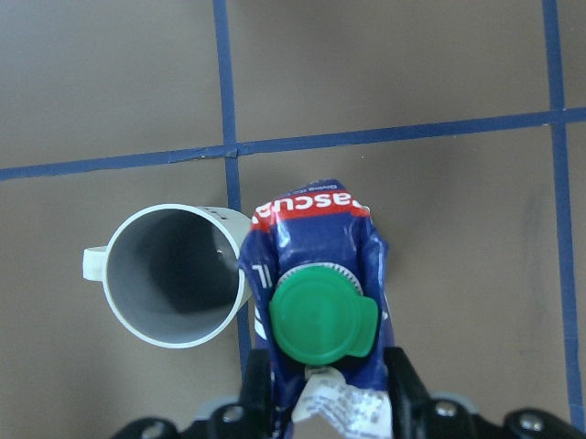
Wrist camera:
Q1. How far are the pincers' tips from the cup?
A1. 185 mm

